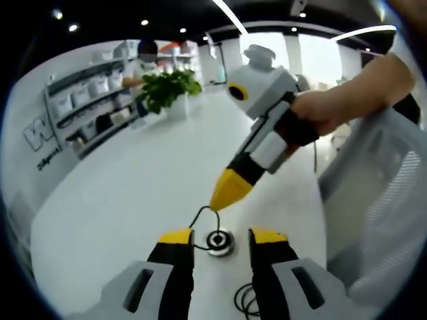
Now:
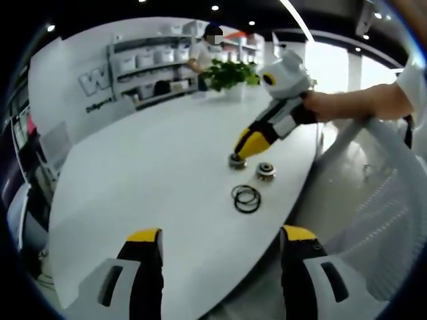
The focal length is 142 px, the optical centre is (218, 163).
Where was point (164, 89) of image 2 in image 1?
[106, 124]
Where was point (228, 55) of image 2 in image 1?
[163, 69]
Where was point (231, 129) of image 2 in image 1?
[185, 169]
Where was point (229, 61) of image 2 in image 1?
[163, 74]
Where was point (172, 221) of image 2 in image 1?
out of view
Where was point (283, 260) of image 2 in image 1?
on the gripper
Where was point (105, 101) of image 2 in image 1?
[52, 153]
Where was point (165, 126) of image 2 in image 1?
[103, 184]
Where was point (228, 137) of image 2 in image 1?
[185, 187]
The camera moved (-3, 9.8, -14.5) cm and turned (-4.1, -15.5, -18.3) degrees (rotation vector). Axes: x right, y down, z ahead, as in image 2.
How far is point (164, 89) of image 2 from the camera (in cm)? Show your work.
In image 1: (106, 124)
Lens distortion: too large to triangulate
Estimated depth ≈ 198.9 cm
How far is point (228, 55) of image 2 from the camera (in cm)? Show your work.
In image 1: (163, 69)
Lens distortion: too large to triangulate
Estimated depth ≈ 274.9 cm
